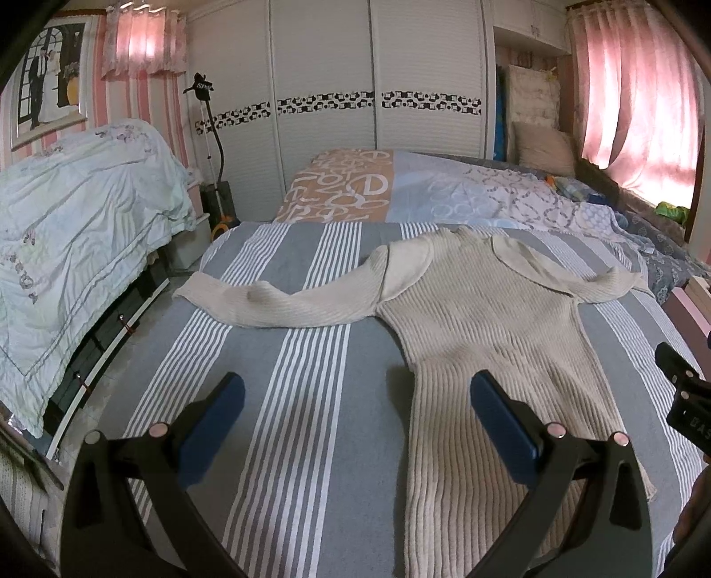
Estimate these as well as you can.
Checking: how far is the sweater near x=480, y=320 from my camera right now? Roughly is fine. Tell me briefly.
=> Depth: 35 cm.
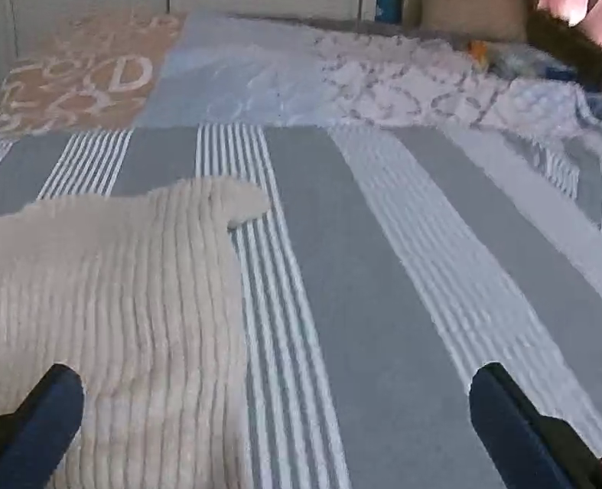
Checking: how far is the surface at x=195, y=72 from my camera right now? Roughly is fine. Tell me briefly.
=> Depth: 128 cm.
